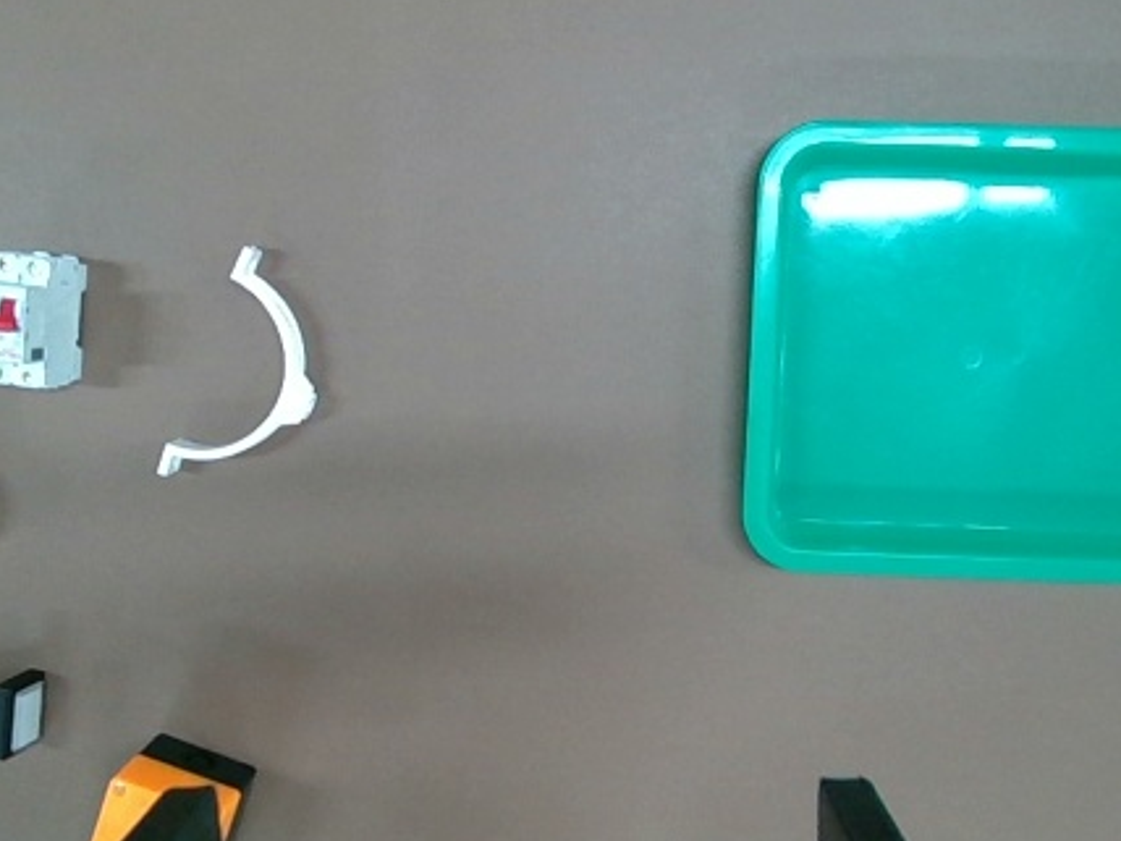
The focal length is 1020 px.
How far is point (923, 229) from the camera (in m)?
0.605
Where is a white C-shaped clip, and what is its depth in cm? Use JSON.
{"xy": [299, 399], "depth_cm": 61.8}
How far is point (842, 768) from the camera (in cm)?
65.6
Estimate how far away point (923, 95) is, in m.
0.594
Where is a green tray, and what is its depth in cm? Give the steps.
Pixel: (1038, 341)
Edges: (1037, 576), (1052, 129)
Apparent size = √((1052 − 1037)² + (576 − 129)²) = 447 px
Real size ≈ 26.3 cm
Depth = focal length × real size / apparent size = 1020 × 26.3 / 447 = 60.0 cm
